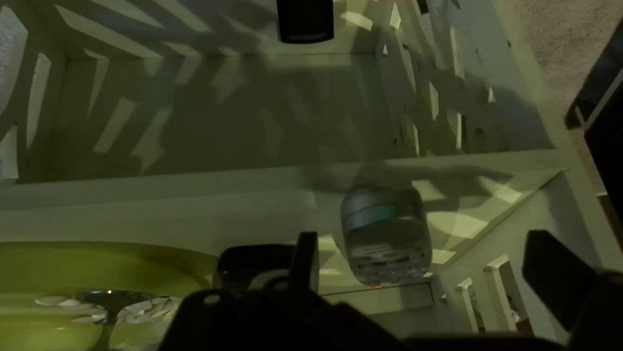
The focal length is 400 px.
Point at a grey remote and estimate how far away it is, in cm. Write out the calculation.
Location: (385, 239)
Edges: (342, 238), (428, 229)
Apparent span = √((428 - 342)² + (238 - 229)²) = 86 px
Physical span ≈ 3.8 cm
Depth = focal length · physical span / apparent span = 400 · 3.8 / 86 = 17.7 cm
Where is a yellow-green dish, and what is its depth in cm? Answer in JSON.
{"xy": [108, 260], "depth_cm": 19.2}
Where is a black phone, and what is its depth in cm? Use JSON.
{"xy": [254, 265], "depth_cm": 21.7}
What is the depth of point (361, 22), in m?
0.492
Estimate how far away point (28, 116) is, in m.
0.383
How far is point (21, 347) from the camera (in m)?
0.289
